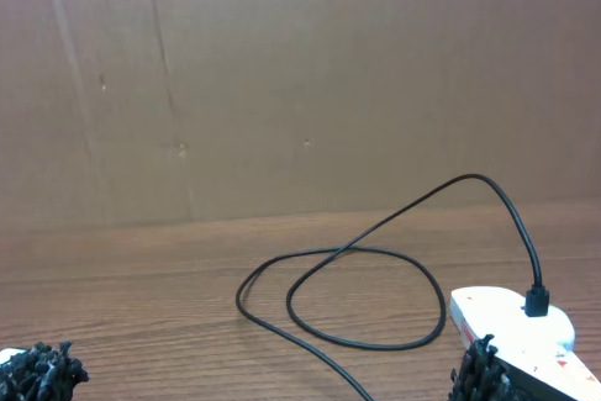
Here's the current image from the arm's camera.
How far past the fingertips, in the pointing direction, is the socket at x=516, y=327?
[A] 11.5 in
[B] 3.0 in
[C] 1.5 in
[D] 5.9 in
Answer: [D]
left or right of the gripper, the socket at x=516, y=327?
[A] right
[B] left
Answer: [A]
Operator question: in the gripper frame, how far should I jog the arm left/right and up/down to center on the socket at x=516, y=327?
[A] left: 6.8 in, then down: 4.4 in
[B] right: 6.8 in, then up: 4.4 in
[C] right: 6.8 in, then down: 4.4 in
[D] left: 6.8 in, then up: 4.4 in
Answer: [C]
